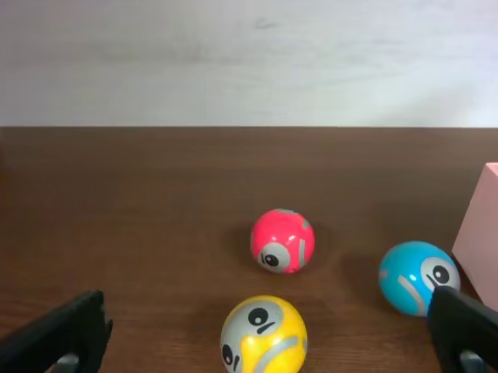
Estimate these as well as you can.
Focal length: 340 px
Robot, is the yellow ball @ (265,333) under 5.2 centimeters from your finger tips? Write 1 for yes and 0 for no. 0
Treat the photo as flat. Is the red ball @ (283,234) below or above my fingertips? above
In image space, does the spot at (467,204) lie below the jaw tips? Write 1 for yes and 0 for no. 0
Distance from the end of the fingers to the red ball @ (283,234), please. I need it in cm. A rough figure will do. 20 centimeters
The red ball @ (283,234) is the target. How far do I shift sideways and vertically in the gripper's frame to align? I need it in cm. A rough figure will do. 1 centimeter right, 9 centimeters down
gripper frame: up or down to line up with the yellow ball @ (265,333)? down
